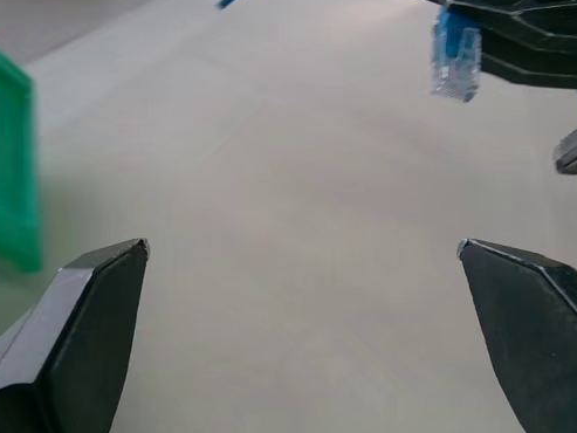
The range from the camera to the point at [526, 279] is 3 inches.
The image puts the point at [20, 245] at a depth of 6 inches.
The distance from the camera to the point at [537, 343] is 3 inches.
Between the point at [16, 272] and the point at [476, 52], the one that comes first in depth is the point at [476, 52].
The actual distance between the point at [50, 307] and the point at [476, 52] is close to 5 inches.
The distance from the camera to the point at [9, 77] is 8 inches.
Along the camera's viewing axis, the point at [50, 307] is 3 inches out.
The point at [20, 245] and the point at [9, 77] are 3 inches apart.
